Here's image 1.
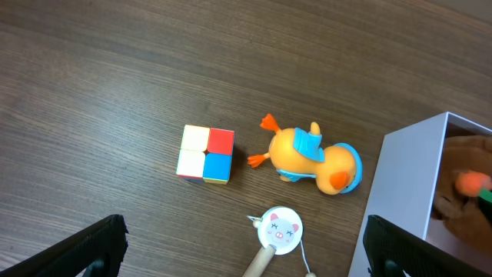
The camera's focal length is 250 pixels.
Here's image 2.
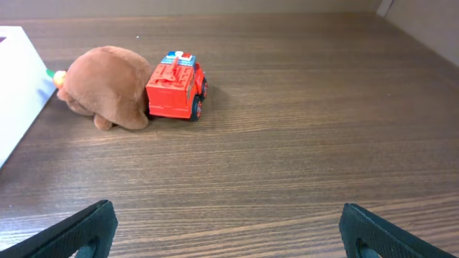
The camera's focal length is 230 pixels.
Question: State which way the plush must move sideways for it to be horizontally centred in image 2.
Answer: right

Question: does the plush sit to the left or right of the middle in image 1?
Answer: right

